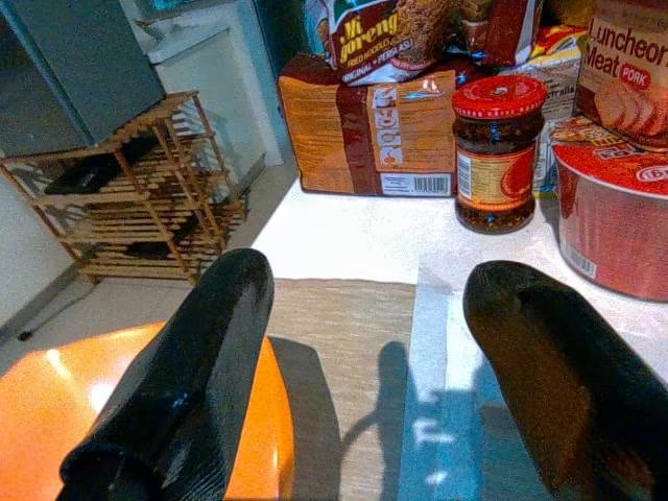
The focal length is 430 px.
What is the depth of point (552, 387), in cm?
6.9
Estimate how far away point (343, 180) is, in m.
0.405
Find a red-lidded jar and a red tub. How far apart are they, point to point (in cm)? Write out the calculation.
Red-lidded jar: pixel (498, 152), depth ≈ 28.3 cm
Red tub: pixel (616, 213), depth ≈ 22.5 cm
Gap across the image ≈ 6.0 cm
Depth gap = 28.3 − 22.5 = 5.8 cm
Straight-line distance = √(gap across the image² + depth gap²) = √(6.0² + 5.8²) = 8.3 cm
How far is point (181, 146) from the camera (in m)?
1.369
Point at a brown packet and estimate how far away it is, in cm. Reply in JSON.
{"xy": [365, 132], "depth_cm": 35.7}
